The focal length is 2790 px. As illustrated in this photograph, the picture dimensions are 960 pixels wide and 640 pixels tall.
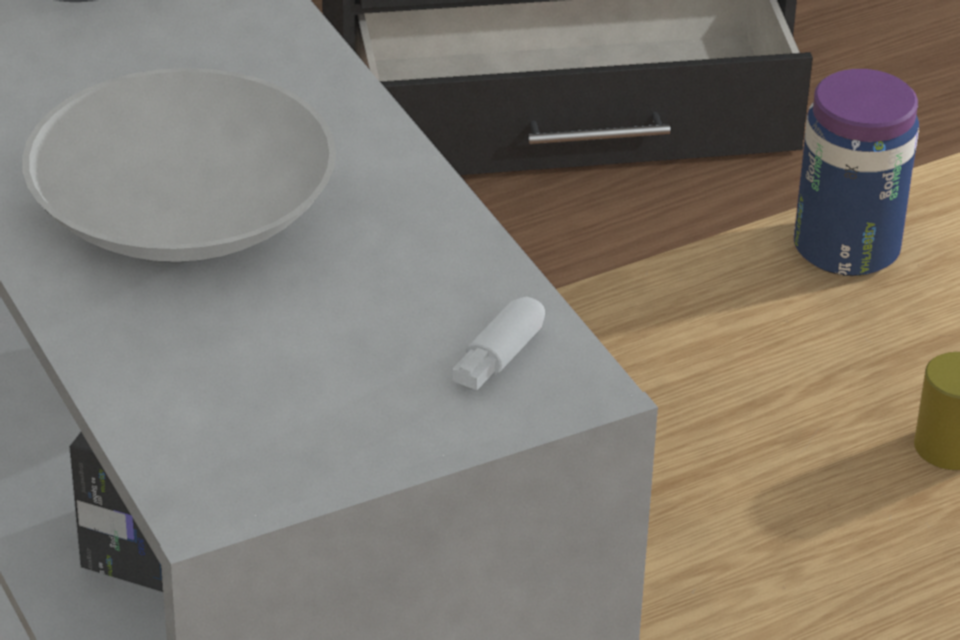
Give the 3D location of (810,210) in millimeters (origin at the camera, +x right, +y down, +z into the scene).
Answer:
(228, -76, 1929)

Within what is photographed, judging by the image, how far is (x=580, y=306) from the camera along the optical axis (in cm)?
191.7

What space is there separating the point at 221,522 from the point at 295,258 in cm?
17.0

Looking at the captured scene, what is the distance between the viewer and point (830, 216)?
6.291 feet

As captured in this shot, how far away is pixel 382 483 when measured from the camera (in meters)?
1.097

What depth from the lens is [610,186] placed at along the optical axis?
3.239m

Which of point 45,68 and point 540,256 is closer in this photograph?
point 45,68

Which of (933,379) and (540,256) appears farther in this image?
(540,256)

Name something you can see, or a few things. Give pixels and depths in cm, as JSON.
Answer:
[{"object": "jar", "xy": [856, 172], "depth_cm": 188.8}]

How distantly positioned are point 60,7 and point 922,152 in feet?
6.808

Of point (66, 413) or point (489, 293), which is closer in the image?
point (489, 293)

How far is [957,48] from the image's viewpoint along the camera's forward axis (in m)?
3.484

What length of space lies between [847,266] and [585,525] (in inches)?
32.16

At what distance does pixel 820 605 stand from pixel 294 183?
0.591 metres

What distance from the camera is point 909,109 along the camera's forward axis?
1.882 meters

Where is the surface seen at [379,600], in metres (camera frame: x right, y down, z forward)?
(-0.041, 0.113, 1.126)

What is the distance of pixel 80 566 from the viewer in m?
1.372

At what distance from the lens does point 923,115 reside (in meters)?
3.366
